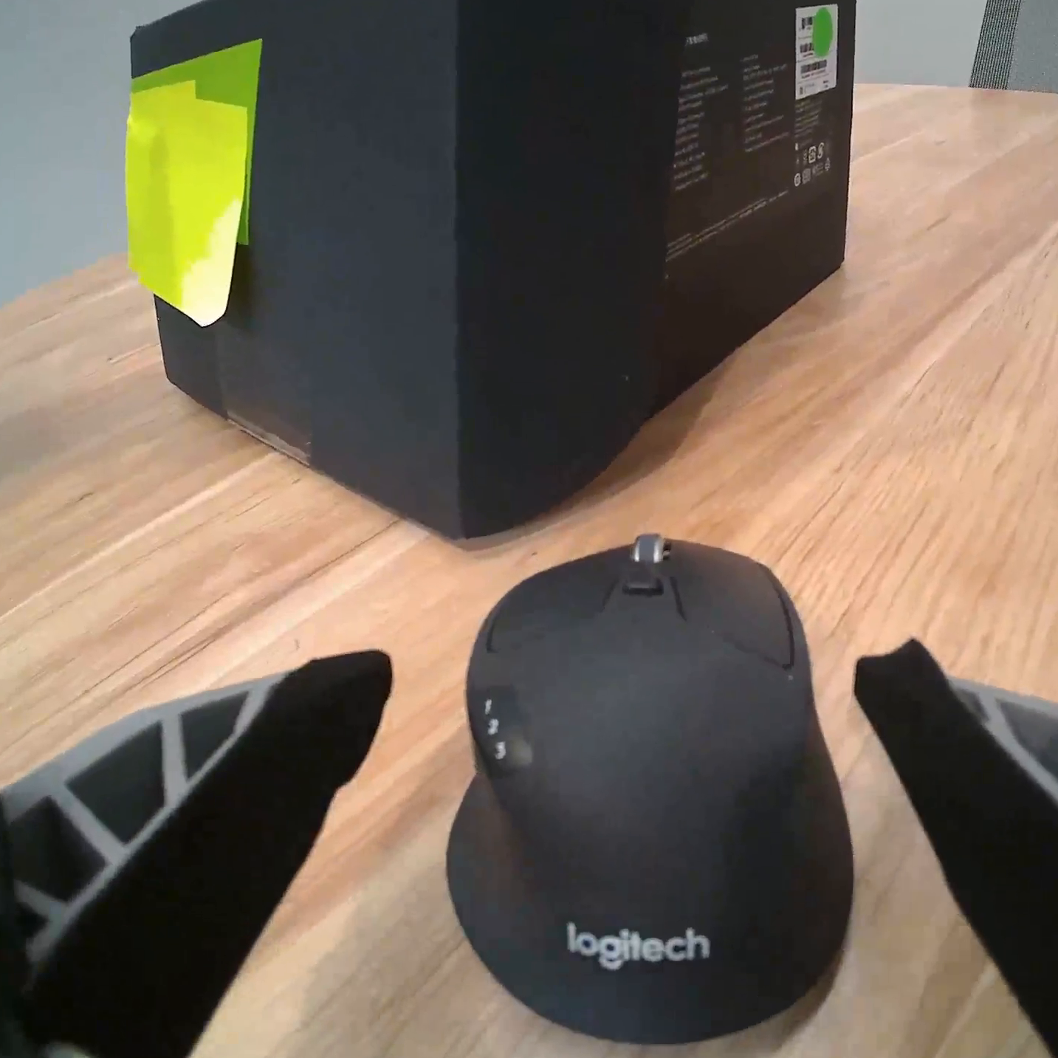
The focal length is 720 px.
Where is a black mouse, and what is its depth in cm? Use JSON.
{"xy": [651, 836], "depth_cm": 9.8}
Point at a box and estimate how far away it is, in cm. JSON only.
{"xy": [552, 135], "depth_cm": 16.6}
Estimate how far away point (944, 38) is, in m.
2.244
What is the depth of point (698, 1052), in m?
0.100
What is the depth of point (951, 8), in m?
2.179
